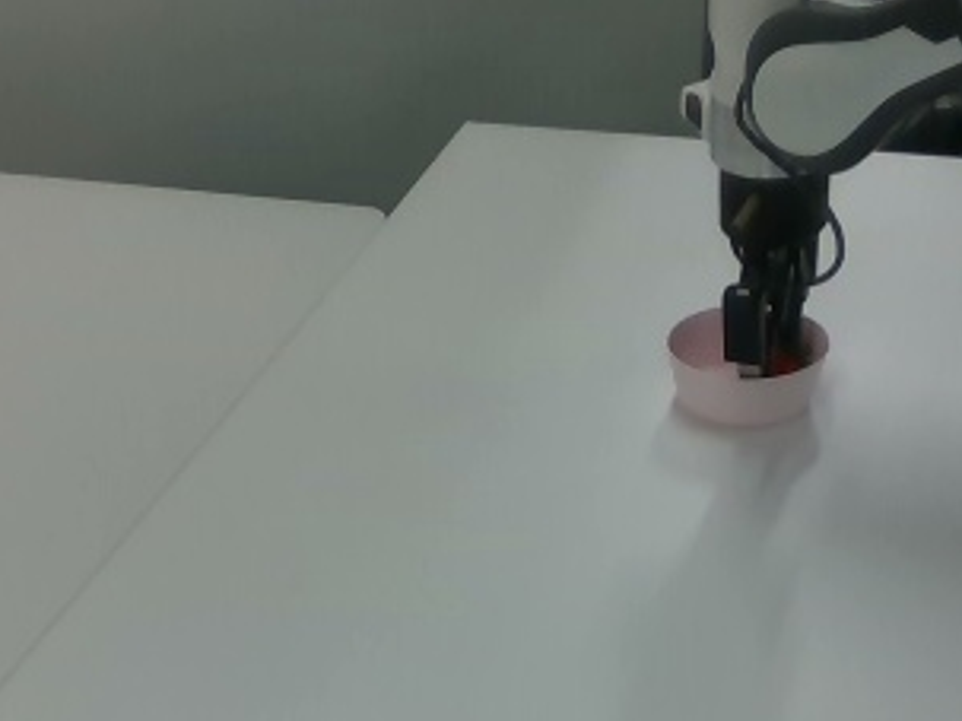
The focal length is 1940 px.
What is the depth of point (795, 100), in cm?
113.5
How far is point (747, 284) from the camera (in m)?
1.335
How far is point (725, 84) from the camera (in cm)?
127.1
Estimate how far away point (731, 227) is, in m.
1.337
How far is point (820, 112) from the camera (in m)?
1.131
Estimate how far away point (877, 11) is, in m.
1.100
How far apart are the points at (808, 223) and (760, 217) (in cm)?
3.4
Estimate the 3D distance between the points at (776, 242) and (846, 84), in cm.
21.4
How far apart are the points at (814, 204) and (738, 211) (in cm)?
5.1
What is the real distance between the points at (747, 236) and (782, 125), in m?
0.183
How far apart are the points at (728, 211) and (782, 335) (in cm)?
14.8
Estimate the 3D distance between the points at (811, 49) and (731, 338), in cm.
26.4
